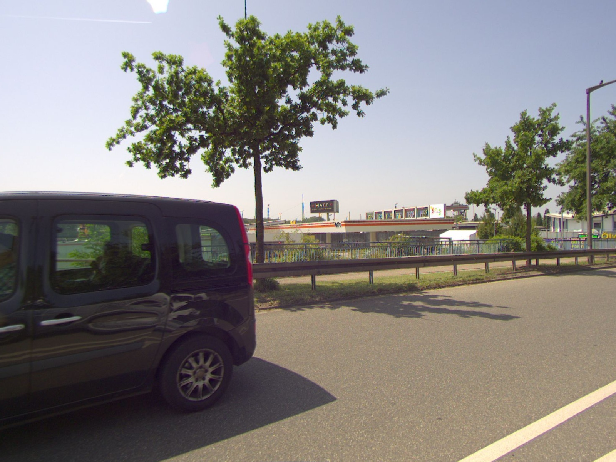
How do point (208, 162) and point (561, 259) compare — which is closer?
point (208, 162)

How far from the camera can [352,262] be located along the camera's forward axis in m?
9.63

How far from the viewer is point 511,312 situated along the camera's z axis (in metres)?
7.28

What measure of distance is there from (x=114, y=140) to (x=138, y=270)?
21.1 ft

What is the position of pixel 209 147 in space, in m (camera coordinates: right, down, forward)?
(-2.57, -2.09, 9.78)

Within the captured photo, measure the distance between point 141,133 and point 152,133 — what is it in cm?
43

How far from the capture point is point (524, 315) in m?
7.03

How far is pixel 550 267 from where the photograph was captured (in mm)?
15378

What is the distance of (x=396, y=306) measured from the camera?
7.66m

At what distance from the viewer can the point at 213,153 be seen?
412 inches

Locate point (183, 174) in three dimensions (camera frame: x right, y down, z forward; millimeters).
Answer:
(-3012, -1317, 9063)

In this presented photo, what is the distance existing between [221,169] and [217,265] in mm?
8350

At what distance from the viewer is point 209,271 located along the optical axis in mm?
3281

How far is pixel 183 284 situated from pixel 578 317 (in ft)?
23.5

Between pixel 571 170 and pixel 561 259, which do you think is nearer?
pixel 561 259

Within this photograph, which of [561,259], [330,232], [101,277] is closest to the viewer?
[101,277]

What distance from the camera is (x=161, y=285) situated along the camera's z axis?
119 inches

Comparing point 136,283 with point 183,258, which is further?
point 183,258

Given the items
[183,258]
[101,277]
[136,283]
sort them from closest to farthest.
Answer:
[101,277] < [136,283] < [183,258]

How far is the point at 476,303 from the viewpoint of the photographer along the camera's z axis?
26.6 ft

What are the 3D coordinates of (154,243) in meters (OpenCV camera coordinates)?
(-1.66, 0.13, 4.03)

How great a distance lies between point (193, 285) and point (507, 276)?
40.6ft

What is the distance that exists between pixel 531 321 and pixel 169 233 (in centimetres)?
618
